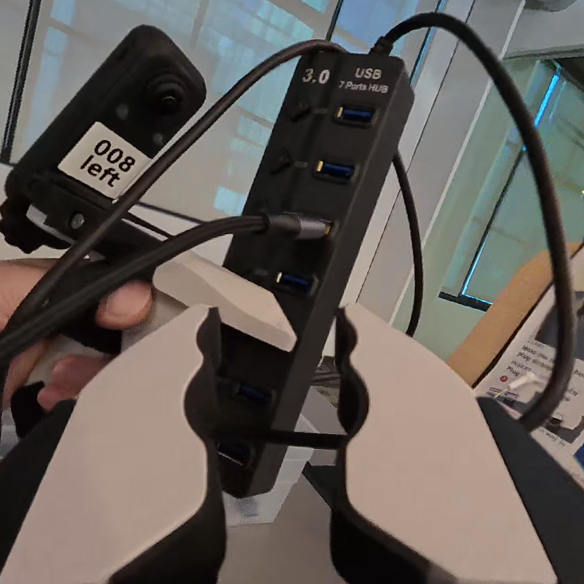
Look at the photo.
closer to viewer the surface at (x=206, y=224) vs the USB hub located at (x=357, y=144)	the surface at (x=206, y=224)
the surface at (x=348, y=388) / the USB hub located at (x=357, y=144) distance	0.114 m
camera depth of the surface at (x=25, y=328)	0.110 m
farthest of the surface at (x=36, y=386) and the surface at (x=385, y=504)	the surface at (x=36, y=386)
